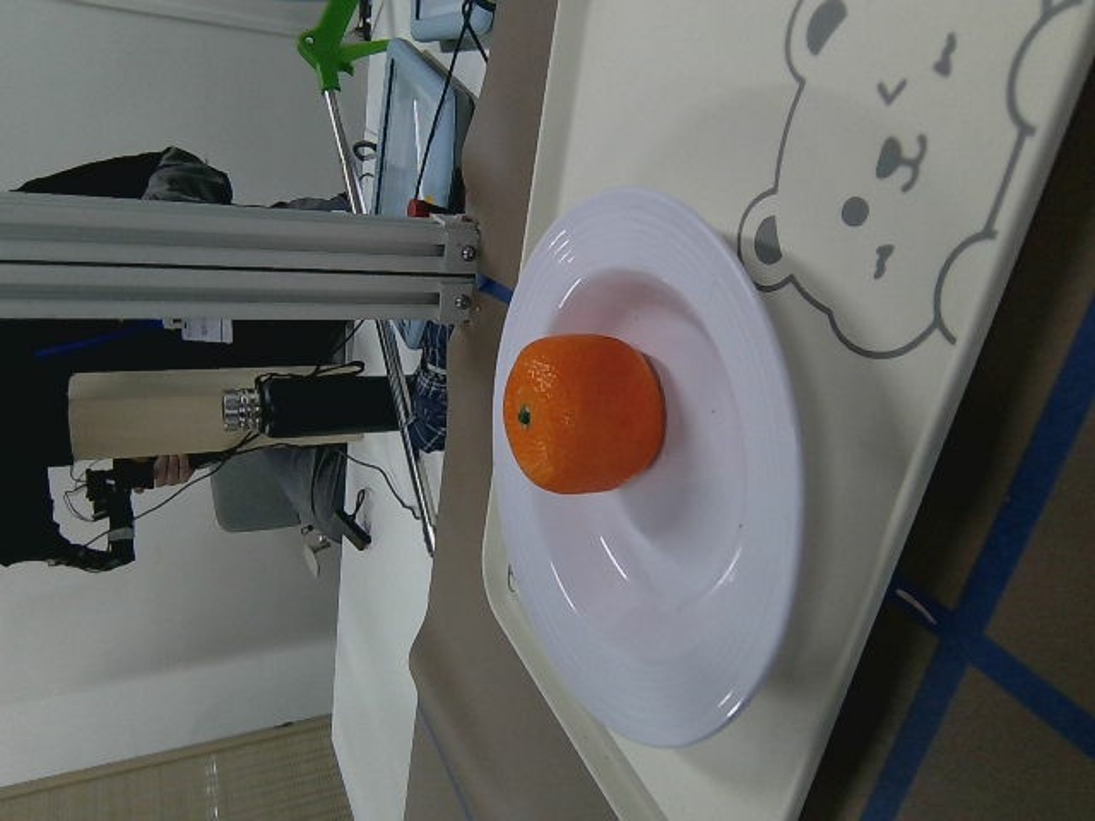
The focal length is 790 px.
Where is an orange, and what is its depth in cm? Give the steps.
Position in the image: (584, 406)
Edge pixels: (503, 413), (664, 413)
Span in pixels = 664 − 503 = 161 px
Physical span ≈ 6.9 cm
Depth = focal length × physical span ÷ span in pixels = 790 × 6.9 ÷ 161 = 33.9 cm
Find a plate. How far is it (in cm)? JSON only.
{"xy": [656, 582], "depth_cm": 35.7}
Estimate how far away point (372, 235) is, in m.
0.489
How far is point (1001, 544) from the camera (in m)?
0.213
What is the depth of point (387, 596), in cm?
118.2
